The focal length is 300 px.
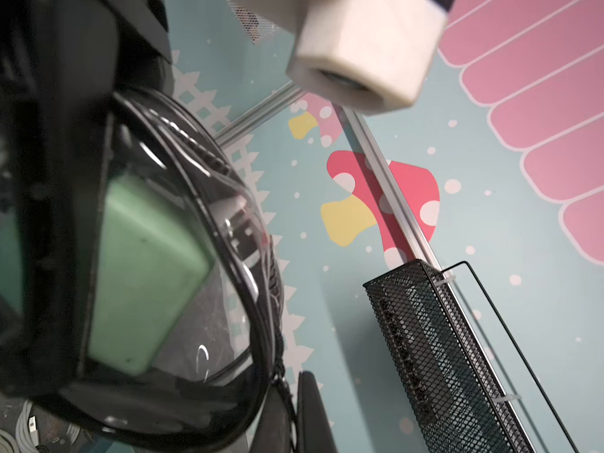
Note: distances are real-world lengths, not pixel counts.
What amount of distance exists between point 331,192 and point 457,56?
0.373 meters

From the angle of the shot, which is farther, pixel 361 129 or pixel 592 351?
pixel 361 129

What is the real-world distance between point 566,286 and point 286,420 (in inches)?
22.43

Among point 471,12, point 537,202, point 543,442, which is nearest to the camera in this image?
point 543,442

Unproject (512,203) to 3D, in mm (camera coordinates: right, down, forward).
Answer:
(362, -38, 538)

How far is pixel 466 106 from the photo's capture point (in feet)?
2.032

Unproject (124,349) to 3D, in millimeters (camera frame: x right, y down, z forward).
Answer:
(-45, 29, 73)

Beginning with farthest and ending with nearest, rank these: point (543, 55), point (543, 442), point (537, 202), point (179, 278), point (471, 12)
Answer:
point (471, 12)
point (543, 55)
point (537, 202)
point (543, 442)
point (179, 278)

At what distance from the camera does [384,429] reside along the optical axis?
510 millimetres

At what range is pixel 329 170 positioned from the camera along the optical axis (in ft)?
2.317

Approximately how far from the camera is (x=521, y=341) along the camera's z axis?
0.476 meters

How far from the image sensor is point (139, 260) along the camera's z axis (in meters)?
0.069

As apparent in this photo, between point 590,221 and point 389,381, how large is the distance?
39.4cm

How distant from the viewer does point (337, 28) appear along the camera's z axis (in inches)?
2.42

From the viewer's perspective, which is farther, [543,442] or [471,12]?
[471,12]

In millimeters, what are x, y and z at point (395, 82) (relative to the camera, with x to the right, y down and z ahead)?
(20, -29, 67)

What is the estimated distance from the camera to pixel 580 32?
57.1cm

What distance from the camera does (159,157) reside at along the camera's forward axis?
6.6 cm

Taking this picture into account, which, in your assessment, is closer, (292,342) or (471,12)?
(292,342)

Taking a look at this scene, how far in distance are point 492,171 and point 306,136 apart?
16.09 inches

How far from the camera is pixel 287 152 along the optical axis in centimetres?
77.1

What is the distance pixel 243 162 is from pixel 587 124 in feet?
2.313

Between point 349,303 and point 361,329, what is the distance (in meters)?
0.050
